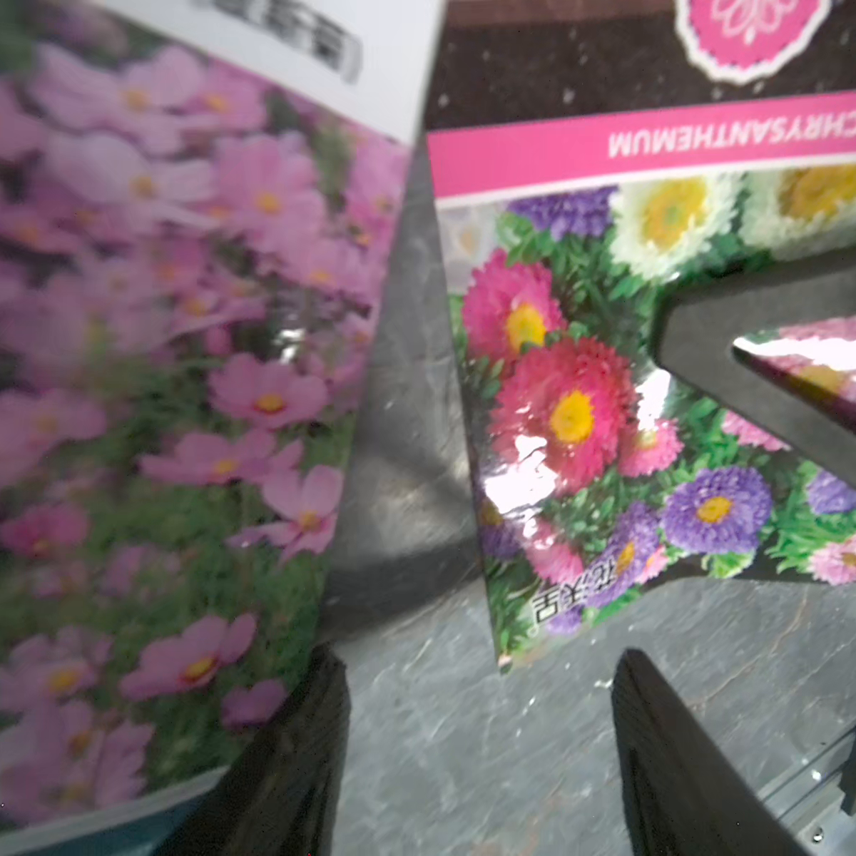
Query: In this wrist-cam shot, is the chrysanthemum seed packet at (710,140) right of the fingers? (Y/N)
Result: Y
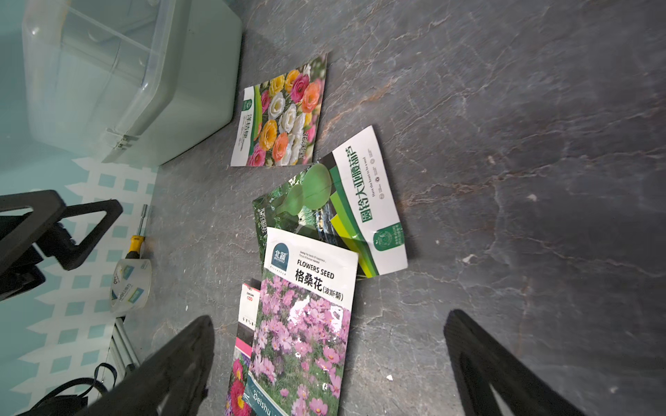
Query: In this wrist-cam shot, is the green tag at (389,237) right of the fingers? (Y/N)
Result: Y
